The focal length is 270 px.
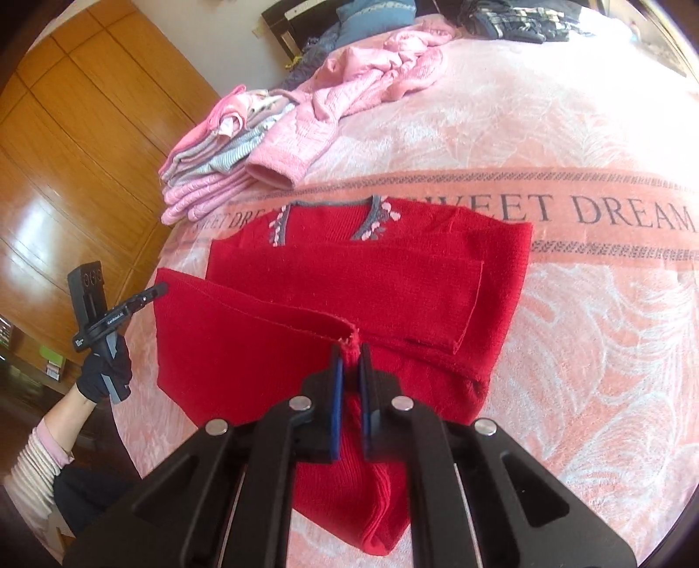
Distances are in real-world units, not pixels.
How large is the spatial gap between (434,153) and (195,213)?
608 millimetres

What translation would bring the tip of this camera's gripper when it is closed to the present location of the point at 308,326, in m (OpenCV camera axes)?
(-0.030, -0.010, 0.047)

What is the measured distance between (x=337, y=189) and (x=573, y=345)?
367 millimetres

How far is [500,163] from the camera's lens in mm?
276

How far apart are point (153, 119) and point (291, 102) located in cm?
167.2

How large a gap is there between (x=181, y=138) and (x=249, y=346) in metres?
2.126

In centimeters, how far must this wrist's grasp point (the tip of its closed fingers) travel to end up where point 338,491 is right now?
9.0

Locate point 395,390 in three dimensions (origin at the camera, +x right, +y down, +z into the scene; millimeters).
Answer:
(16, 37, 88)

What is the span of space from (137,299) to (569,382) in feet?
1.573

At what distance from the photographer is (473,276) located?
0.212 m

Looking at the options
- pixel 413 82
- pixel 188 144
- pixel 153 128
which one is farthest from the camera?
pixel 153 128

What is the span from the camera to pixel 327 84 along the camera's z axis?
62.3 centimetres

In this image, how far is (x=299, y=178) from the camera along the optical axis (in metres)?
0.439

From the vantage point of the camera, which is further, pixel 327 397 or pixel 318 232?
pixel 318 232

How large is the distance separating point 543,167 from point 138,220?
2028mm

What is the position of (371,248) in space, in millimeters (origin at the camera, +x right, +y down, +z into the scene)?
(22, -39, 278)

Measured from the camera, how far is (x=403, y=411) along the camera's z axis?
2.91 inches

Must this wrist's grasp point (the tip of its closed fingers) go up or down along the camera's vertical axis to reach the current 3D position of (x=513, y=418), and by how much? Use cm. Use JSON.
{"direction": "down", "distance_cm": 6.2}

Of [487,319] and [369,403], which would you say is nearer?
[369,403]

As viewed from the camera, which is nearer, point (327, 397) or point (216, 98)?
point (327, 397)

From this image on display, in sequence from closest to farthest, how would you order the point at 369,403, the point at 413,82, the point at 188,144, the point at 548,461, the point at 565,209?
the point at 369,403 < the point at 548,461 < the point at 565,209 < the point at 413,82 < the point at 188,144

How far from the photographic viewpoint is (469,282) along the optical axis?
0.213 meters

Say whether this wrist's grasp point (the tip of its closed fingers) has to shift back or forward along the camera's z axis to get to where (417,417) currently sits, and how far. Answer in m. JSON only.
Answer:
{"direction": "back", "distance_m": 0.058}

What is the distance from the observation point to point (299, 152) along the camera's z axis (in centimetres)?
43.5

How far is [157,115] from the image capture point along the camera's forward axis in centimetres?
127.9

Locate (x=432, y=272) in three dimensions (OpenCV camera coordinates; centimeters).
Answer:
(7.3, -1.3, 23.4)

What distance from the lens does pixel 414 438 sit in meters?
0.062
